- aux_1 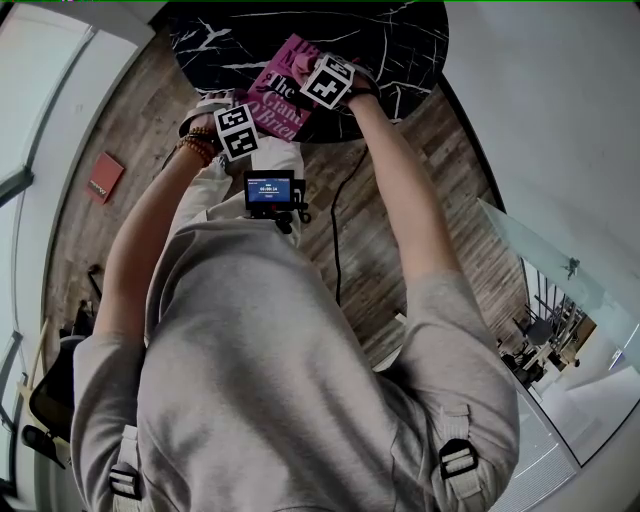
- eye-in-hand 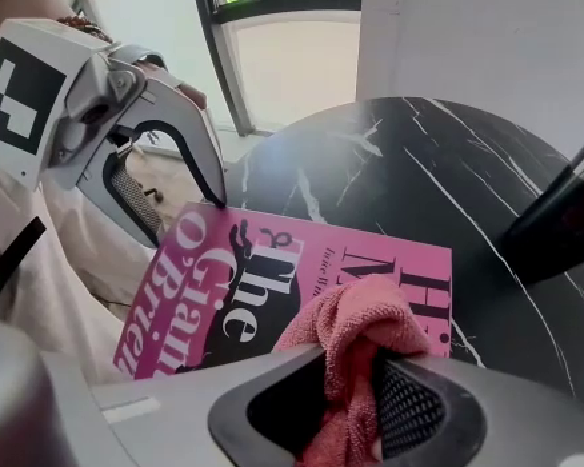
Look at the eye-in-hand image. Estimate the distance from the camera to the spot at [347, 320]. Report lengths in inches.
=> ~3.3 in
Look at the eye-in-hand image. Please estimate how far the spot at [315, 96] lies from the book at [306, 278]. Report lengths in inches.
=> ~51.1 in
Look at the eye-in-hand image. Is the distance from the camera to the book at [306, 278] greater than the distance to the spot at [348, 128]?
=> no
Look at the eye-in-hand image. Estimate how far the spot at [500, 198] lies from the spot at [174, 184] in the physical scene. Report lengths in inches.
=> ~80.9 in
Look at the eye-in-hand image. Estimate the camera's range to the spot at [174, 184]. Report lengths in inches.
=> ~67.8 in
